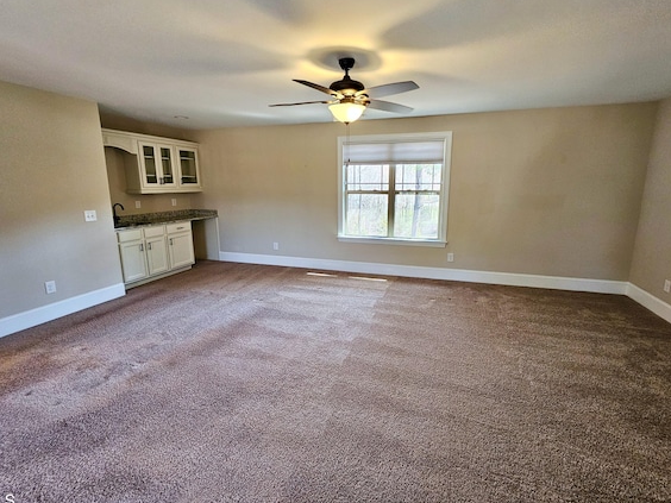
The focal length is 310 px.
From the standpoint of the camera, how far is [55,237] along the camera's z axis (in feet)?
11.6

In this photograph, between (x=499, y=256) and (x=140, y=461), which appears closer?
(x=140, y=461)

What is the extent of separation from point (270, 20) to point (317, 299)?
2.90 metres

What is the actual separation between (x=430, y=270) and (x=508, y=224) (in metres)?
1.28

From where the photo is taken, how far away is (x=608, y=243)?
3.78m

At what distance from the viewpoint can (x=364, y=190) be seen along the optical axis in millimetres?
4890

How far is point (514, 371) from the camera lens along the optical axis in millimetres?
2385

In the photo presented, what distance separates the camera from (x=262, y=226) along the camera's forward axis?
5574 mm

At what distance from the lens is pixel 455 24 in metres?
1.78

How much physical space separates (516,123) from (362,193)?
2.32 m

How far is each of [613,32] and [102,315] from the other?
16.8 ft

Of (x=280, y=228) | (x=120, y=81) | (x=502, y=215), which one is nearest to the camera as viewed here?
(x=120, y=81)

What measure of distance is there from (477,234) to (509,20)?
304cm

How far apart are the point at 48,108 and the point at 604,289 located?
269 inches

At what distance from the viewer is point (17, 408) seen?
219 cm

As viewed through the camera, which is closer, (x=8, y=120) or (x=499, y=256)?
(x=8, y=120)

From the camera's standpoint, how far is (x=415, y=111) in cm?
401

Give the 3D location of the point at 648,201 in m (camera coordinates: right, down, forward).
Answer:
(3.69, -0.59, 3.42)

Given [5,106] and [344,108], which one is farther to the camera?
[5,106]

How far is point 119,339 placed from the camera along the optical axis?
3078 mm

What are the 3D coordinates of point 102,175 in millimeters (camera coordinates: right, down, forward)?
(-2806, -937, 3909)

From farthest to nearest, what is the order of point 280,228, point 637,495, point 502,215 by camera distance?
point 280,228
point 502,215
point 637,495

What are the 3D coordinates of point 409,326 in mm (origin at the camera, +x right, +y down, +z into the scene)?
(775, 761, 3175)
